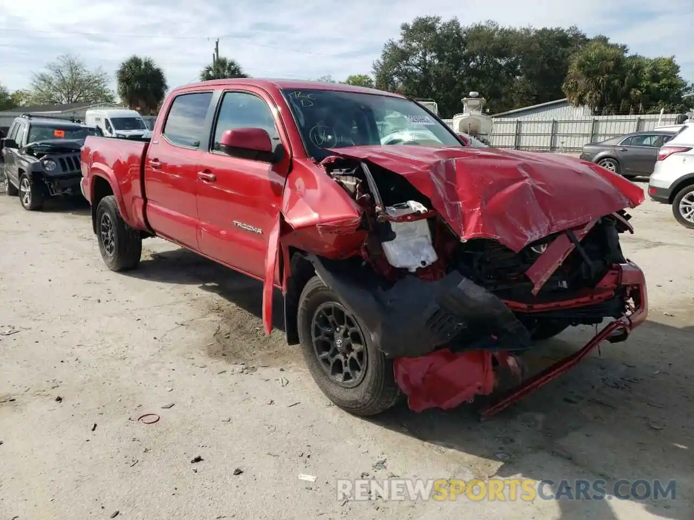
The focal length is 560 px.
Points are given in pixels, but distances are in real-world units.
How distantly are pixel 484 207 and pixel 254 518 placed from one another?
1796mm

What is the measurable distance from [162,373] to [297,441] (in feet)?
4.30

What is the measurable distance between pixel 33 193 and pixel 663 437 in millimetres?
11090

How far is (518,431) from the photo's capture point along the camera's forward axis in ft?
10.4

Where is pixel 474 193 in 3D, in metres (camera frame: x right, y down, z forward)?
(0.64, -0.34, 2.83)

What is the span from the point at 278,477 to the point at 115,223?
4147mm

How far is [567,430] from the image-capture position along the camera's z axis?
3.17m

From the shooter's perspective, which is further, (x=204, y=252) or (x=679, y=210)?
(x=679, y=210)

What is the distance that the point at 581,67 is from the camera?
1398 inches

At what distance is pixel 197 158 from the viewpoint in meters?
4.48

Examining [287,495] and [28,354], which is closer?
[287,495]

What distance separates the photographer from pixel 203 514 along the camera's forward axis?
8.19 ft

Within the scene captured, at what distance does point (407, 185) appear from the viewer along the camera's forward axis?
3152 millimetres

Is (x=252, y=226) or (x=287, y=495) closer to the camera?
(x=287, y=495)

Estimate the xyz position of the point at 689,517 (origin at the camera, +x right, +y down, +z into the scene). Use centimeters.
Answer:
(151, 113, 248)

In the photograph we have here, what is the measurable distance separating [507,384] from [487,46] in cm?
5631

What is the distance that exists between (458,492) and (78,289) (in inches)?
180

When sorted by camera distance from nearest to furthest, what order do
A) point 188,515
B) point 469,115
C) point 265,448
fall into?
point 188,515 → point 265,448 → point 469,115

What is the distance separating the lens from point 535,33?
182 ft

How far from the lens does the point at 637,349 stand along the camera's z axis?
430cm

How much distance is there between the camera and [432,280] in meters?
2.90

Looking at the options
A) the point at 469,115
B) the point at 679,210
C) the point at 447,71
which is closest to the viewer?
the point at 679,210

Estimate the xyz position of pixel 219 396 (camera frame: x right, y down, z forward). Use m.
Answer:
(-0.81, 0.87, 3.57)
